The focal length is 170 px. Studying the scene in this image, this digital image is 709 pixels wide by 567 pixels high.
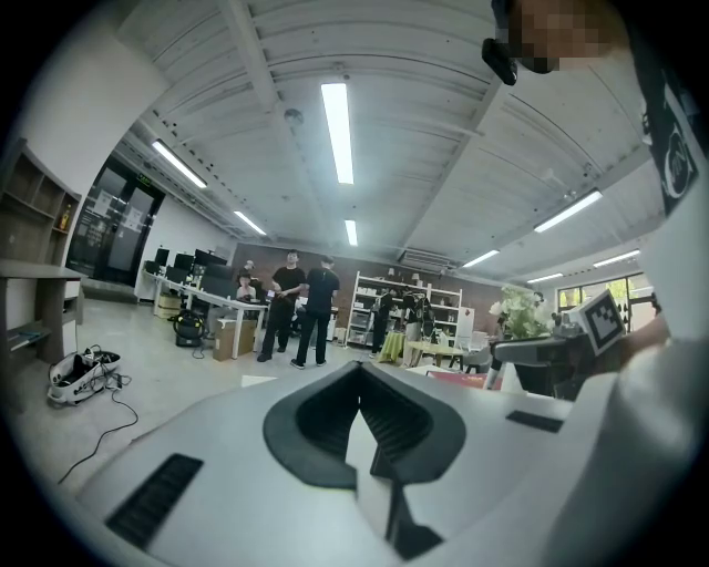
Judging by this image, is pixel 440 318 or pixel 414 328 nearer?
pixel 414 328

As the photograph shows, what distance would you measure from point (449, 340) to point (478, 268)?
2.466 meters

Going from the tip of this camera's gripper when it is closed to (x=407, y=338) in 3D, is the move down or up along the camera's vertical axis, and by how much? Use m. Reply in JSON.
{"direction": "down", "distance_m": 0.953}

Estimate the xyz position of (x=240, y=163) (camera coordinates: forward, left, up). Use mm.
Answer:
(2091, 1913, 1980)

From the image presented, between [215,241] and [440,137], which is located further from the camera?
[215,241]

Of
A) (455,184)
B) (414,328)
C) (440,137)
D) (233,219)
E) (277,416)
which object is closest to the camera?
(277,416)

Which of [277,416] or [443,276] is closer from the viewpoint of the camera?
[277,416]

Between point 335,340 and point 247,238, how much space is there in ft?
14.377

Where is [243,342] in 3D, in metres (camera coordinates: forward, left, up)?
(2.072, 1.637, -0.870)

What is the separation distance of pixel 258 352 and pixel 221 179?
11.059 feet

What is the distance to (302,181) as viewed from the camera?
2333mm

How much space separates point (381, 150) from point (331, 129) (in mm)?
822

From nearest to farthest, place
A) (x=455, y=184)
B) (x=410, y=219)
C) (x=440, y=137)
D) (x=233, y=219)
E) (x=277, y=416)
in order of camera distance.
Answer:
(x=277, y=416) → (x=440, y=137) → (x=455, y=184) → (x=410, y=219) → (x=233, y=219)

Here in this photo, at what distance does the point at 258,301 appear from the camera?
7.817ft

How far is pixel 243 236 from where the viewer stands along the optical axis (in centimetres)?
479.4

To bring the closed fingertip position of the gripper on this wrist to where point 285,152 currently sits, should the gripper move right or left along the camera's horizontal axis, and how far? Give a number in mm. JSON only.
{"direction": "left", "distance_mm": 936}

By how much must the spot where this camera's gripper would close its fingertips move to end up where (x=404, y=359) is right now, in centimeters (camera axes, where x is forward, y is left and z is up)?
(269.6, -86.2, -133.5)

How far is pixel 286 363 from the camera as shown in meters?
2.233

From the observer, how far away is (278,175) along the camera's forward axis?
95.30 inches

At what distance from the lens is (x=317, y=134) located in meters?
1.628

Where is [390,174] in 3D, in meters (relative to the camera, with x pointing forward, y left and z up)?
(2.151, -0.489, 1.570)

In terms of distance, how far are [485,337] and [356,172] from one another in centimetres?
476.0

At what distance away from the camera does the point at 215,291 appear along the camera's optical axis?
1982 millimetres

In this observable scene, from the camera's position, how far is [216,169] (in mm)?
2181

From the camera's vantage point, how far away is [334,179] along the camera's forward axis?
245.5 cm

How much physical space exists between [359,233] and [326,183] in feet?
6.039

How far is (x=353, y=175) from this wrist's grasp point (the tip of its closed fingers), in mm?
2171
